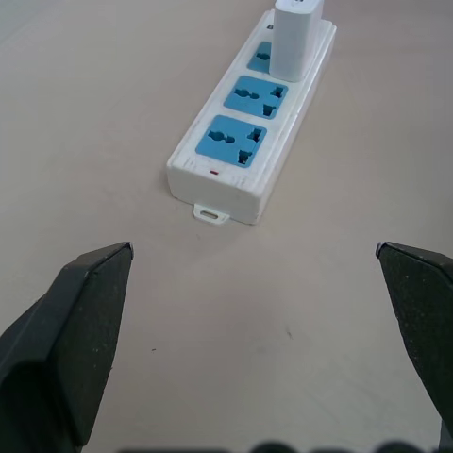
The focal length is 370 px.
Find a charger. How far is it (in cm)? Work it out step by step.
Position in the image: (296, 38)
Endpoints: (272, 38), (312, 41)
Apparent span = √((312 - 272)² + (41 - 38)²) = 40 px
Physical span ≈ 2.3 cm
Distance = focal length · physical span / apparent span = 370 · 2.3 / 40 = 21.3 cm
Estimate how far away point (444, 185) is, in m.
0.234
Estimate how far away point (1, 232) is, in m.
0.223
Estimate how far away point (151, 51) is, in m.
0.309
